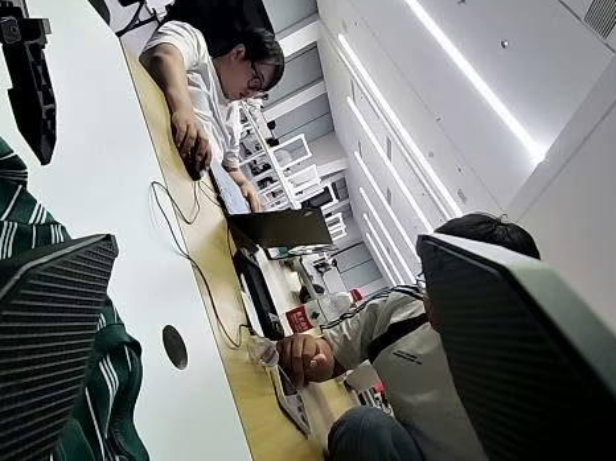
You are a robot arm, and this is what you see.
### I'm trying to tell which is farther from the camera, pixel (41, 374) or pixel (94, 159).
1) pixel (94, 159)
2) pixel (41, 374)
1

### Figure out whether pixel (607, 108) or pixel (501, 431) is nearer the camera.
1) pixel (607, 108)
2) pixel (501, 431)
2

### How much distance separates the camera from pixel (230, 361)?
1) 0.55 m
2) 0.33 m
1

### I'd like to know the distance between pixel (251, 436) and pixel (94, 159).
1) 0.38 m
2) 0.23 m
1

